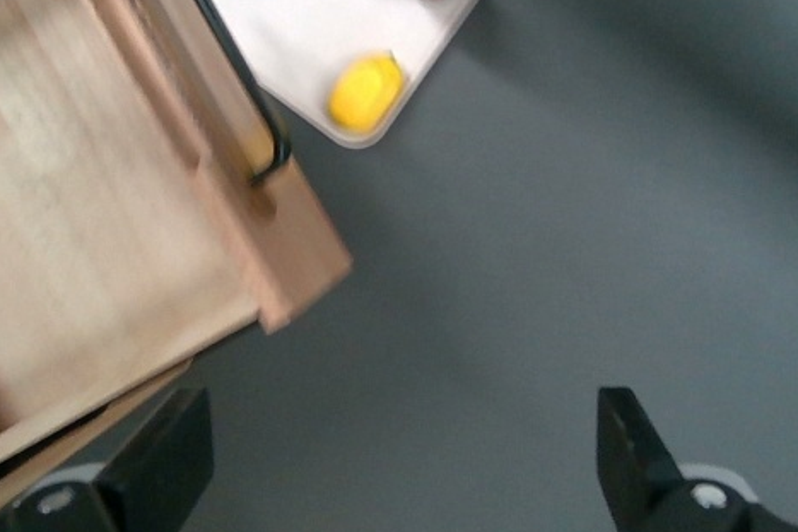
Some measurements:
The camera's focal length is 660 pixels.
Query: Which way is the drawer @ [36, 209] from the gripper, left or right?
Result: Left
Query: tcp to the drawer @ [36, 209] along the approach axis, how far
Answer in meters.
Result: 0.260 meters
